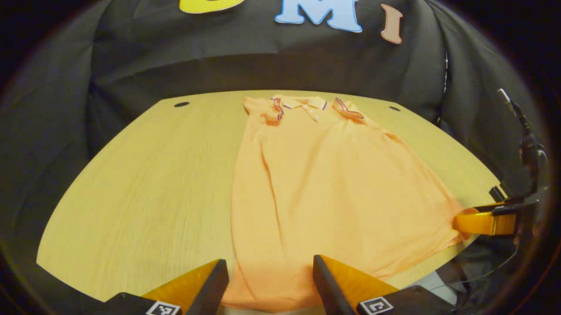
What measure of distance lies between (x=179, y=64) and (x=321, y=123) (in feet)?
2.185

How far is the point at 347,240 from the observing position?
0.567 feet

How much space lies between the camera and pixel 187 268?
0.129m

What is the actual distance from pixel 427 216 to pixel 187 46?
3.146ft

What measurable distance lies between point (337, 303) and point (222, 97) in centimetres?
73.0

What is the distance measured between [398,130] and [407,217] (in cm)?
38.1

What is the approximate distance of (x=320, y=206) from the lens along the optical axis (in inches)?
8.43

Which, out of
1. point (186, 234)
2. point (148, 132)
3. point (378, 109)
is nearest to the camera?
point (186, 234)

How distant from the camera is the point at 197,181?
0.241 meters

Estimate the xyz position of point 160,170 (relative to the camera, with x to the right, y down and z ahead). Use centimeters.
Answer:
(-19.0, 1.9, 25.5)

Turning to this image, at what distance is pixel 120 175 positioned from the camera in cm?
23.6

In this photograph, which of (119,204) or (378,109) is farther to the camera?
(378,109)

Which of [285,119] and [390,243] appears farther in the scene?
[285,119]

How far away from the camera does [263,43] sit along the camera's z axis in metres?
0.646

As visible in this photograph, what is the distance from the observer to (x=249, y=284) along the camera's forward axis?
4.84 inches

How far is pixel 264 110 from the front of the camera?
19.25 inches

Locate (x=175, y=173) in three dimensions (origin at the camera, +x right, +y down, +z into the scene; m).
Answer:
(-0.159, 0.023, 0.252)

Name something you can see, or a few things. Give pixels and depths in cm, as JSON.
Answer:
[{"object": "limp orange knit polo shirt", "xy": [327, 198], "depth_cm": 22.6}]
